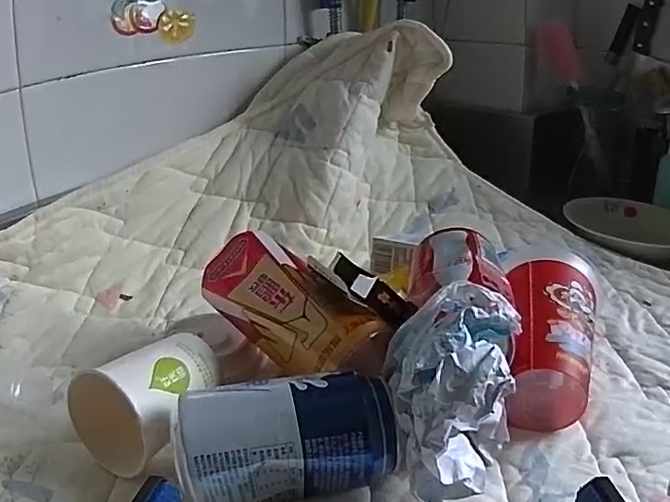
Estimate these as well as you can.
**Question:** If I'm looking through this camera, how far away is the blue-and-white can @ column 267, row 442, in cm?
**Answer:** ~27.3cm

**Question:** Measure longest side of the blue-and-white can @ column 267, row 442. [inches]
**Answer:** ~4.4in

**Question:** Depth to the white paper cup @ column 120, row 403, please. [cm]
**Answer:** ~29.3cm

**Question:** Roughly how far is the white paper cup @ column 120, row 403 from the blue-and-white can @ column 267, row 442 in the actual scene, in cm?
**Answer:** ~9.0cm

